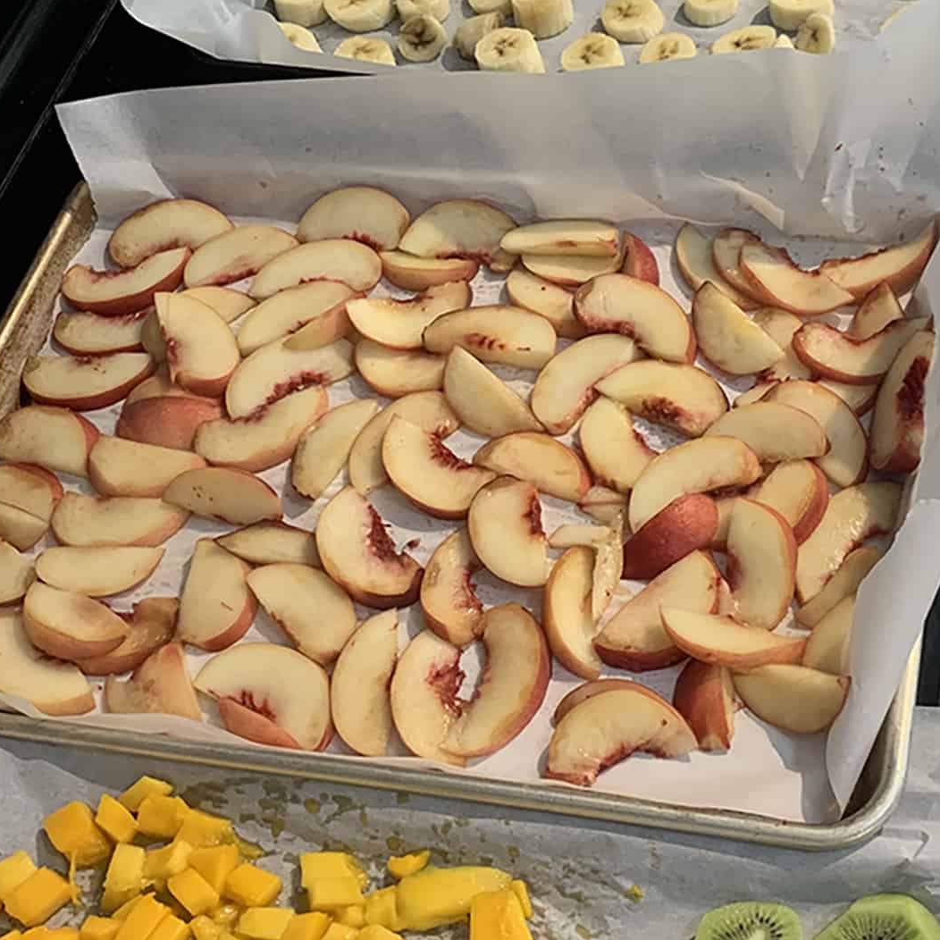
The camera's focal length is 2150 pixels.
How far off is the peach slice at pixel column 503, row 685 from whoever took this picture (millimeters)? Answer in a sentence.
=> That's 714 millimeters.
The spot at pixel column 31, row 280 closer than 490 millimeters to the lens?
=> No
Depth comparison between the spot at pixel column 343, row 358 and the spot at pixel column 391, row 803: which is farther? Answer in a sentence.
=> The spot at pixel column 343, row 358 is further away.
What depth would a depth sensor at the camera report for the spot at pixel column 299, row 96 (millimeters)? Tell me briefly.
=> Around 837 millimeters.
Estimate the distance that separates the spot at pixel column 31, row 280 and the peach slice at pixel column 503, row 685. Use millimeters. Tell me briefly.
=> Looks like 280 millimeters.
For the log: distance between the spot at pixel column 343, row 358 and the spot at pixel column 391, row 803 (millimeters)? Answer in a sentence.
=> It comes to 203 millimeters.
